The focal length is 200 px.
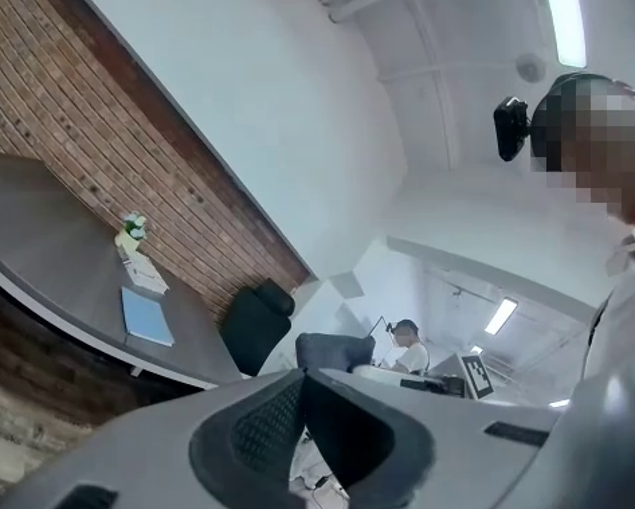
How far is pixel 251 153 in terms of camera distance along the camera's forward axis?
3.447ft

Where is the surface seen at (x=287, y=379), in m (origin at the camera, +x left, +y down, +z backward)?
(0.014, 0.062, -0.089)

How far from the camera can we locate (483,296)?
8.897 feet

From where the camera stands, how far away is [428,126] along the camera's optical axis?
1720 millimetres

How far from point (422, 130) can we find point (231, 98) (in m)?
1.80

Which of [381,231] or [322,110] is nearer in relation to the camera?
[322,110]

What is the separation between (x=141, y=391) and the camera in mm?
809

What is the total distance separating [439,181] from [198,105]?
214.8 cm

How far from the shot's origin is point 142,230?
0.73 metres

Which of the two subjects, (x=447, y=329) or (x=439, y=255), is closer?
(x=439, y=255)

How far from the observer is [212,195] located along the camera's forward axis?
42.97 inches

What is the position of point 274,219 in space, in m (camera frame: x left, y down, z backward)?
(0.273, -0.227, -1.274)

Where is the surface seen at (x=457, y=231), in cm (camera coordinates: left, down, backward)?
(-111.3, -19.4, -146.6)

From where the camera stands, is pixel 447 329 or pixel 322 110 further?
pixel 447 329

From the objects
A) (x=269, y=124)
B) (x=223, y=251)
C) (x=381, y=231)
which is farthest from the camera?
(x=381, y=231)

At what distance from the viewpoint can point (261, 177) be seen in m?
1.13

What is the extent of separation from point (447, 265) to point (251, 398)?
178.8 cm

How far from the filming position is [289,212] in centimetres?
133.3

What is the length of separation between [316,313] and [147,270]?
4.370ft

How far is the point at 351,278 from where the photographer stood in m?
1.69

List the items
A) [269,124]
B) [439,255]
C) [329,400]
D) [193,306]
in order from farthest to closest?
[439,255], [269,124], [193,306], [329,400]

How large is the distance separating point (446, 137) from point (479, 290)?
2.35 m

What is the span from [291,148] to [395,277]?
7.219 ft
